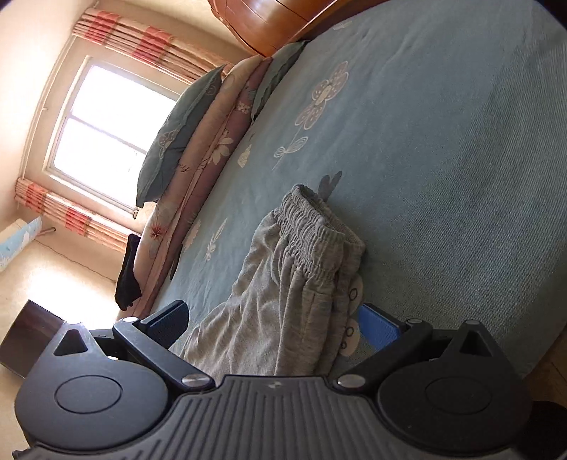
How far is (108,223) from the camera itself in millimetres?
2431

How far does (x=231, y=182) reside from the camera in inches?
27.77

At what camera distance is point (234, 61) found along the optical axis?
1968 mm

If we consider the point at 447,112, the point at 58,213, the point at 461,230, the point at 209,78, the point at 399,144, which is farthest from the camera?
the point at 58,213

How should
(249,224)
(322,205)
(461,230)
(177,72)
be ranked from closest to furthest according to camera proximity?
(461,230) < (322,205) < (249,224) < (177,72)

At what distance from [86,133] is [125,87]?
664 mm

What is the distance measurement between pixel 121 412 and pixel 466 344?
0.10 m

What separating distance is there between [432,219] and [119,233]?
2.91 metres

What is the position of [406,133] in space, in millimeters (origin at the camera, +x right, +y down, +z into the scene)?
(107, -91, 184)

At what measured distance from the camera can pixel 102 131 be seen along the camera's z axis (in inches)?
84.28

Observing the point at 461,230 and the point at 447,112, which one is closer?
the point at 461,230

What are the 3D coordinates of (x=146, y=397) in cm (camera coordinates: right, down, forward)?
(-2.9, 3.5, 4.7)

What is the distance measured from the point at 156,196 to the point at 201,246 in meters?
0.46

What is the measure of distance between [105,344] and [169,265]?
119.9cm

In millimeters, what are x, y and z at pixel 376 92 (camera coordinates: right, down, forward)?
(114, -171, 246)

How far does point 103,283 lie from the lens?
2.39 metres

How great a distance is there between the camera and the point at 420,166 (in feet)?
0.53

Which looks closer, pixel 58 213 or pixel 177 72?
pixel 177 72

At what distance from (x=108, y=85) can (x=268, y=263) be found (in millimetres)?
2870

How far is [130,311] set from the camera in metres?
1.23

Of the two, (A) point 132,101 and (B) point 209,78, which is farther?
(A) point 132,101

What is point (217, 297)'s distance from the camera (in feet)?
1.39

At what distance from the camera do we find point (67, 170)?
220.9cm
